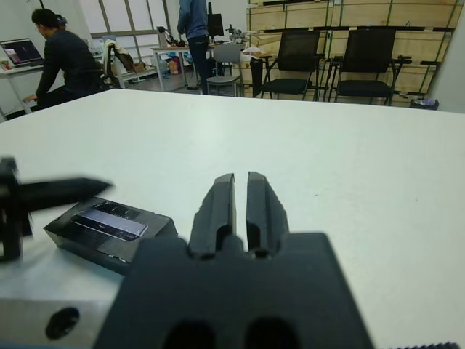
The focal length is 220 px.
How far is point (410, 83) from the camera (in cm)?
215.3
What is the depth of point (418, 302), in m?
0.156
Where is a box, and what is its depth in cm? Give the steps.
Location: (102, 230)
Endpoints: (101, 265), (118, 203)
Size in pixels = √((118 − 101)² + (265 − 203)²) = 64 px
True size ≈ 6.2 cm
Depth = focal length × true size ÷ size in pixels = 220 × 6.2 ÷ 64 = 21.3 cm
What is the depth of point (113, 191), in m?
0.292
